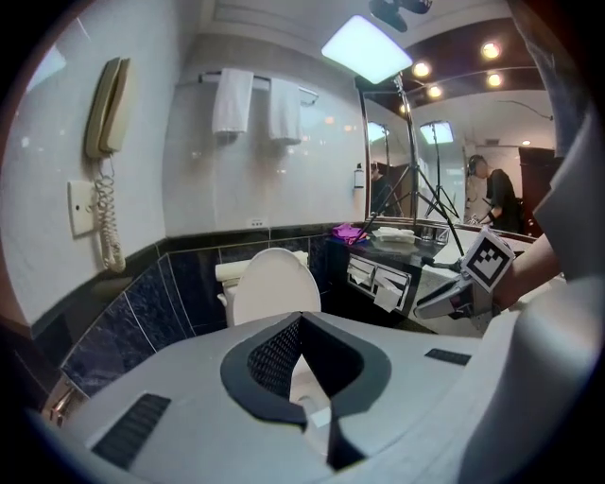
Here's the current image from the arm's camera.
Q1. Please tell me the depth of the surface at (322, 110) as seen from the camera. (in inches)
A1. 26.7

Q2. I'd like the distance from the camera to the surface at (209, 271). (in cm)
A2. 58.0

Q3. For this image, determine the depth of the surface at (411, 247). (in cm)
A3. 65.0

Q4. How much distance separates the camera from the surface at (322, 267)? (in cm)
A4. 88.7

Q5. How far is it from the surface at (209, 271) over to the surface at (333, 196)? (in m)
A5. 0.773

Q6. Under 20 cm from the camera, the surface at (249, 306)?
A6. No

